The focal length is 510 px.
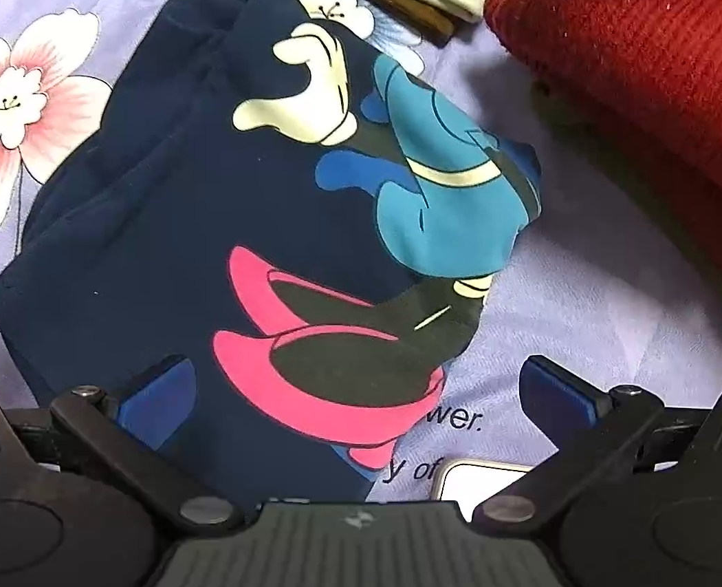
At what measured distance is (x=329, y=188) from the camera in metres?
0.227

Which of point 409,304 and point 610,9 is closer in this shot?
point 610,9

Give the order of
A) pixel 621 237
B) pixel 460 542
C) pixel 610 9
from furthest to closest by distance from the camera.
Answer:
pixel 621 237 > pixel 610 9 > pixel 460 542

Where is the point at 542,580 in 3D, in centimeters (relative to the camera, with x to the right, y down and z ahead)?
(2.0, 3.2, 4.8)

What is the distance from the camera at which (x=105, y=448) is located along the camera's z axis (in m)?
0.070

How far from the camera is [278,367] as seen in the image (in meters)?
0.212

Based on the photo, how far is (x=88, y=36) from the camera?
0.831 feet

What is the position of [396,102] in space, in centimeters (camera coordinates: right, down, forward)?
(1.7, -8.8, 22.5)

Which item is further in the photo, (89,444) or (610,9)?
(610,9)

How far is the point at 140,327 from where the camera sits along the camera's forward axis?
203 mm

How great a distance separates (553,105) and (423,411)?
6.77 inches

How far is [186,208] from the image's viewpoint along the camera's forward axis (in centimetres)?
21.7

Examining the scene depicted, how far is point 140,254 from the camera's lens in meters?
0.208

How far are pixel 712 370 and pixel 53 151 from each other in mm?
393

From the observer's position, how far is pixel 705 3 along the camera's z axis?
14.0 cm

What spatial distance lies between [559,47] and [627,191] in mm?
114

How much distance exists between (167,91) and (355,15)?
0.122 meters

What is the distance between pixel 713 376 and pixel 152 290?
0.987 feet

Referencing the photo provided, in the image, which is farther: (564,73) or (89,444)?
(564,73)

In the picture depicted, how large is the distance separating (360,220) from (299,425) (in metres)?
0.093

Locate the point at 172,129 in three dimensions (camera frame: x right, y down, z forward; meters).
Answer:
(-0.090, -0.076, 0.222)

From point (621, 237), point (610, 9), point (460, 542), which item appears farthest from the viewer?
point (621, 237)

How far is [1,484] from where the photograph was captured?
0.180 ft
